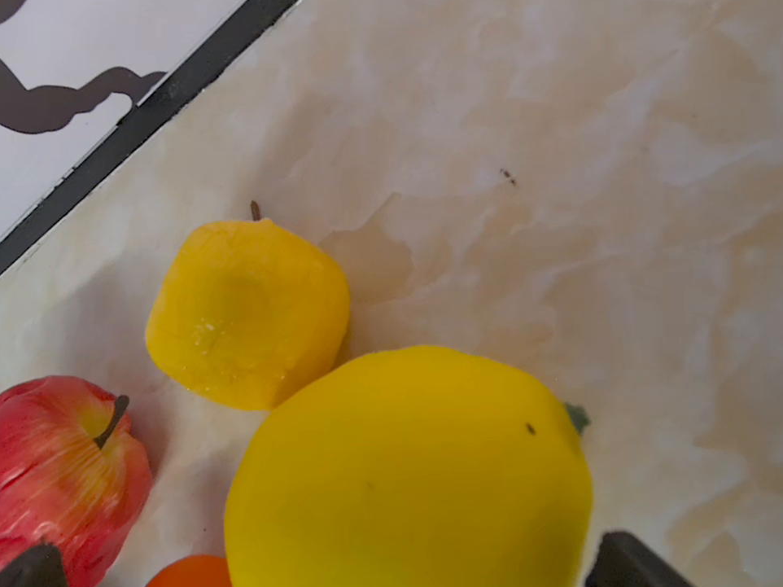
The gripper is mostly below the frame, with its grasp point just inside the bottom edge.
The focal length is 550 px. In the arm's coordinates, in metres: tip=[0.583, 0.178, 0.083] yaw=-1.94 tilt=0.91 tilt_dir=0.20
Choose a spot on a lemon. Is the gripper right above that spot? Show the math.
Lemon: at (405, 534)
Where the gripper would land: (356, 563)
Offset right in the image ≈ 0.010 m
Offset up in the image ≈ 0.006 m
Image right, in the arm's axes = (cos(yaw), sin(yaw)) = (cos(-1.94), sin(-1.94)) = (-0.361, -0.933)
Image up, in the arm's axes = (-sin(yaw), cos(yaw)) = (0.933, -0.361)
Move = offset right * image right + offset up * image up = 0.010 * (-0.361, -0.933) + 0.006 * (0.933, -0.361) = (0.002, -0.011) m
New position = tip + move = (0.583, 0.178) + (0.002, -0.011) = (0.585, 0.167) m
Distance to move = sqrt(0.002^2 + (-0.011)^2) = 0.011 m
Lined up (within 0.02 m)? 0.011 < 0.02, so yes
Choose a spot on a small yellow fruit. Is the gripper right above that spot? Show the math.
Small yellow fruit: at (244, 314)
Where the gripper would land: (356, 563)
Offset right in the image ≈ -0.036 m
Offset up in the image ≈ 0.048 m
Image right, in the arm's axes = (cos(yaw), sin(yaw)) = (cos(-1.94), sin(-1.94)) = (-0.361, -0.933)
Image up, in the arm's axes = (-sin(yaw), cos(yaw)) = (0.933, -0.361)
Move = offset right * image right + offset up * image up = -0.036 * (-0.361, -0.933) + 0.048 * (0.933, -0.361) = (0.058, 0.016) m
New position = tip + move = (0.583, 0.178) + (0.058, 0.016) = (0.641, 0.194) m
Distance to move = sqrt(0.058^2 + 0.016^2) = 0.060 m
Lined up (within 0.02 m)? 0.060 >= 0.02, so no
